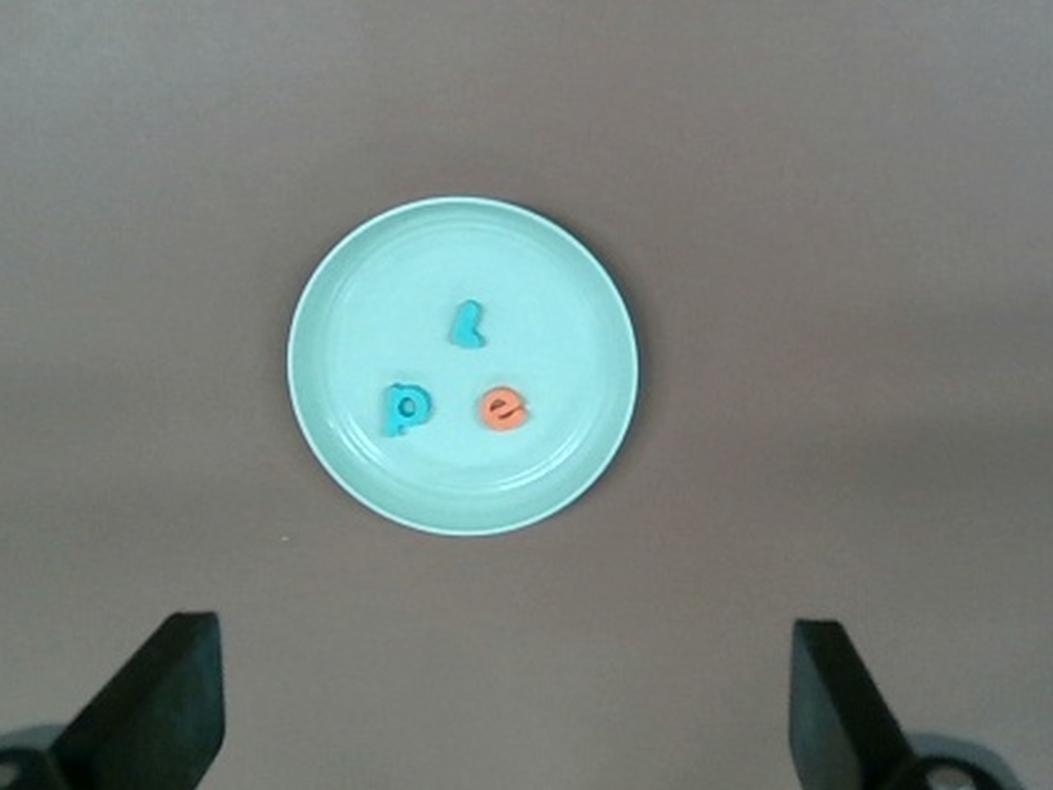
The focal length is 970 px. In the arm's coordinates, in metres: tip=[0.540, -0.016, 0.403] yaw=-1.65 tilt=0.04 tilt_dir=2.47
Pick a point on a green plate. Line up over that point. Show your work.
Green plate: pixel (549, 298)
Where the gripper would land: (570, 288)
Error right in the image ≈ -0.012 m
Error up in the image ≈ -0.007 m
Image right, in the arm's axes = (cos(yaw), sin(yaw)) = (cos(-1.65), sin(-1.65)) = (-0.079, -0.997)
Image up, in the arm's axes = (-sin(yaw), cos(yaw)) = (0.997, -0.079)
Move = error right × image right + error up × image up = -0.012 × (-0.079, -0.997) + (-0.007) × (0.997, -0.079) = (-0.006, 0.013) m
Goal = tip + move = (0.540, -0.016) + (-0.006, 0.013) = (0.534, -0.003) m
Length of the move = √((-0.006)² + 0.013²) = 0.014 m
Lined up before moving (within 0.02 m)? 0.014 < 0.02, so yes
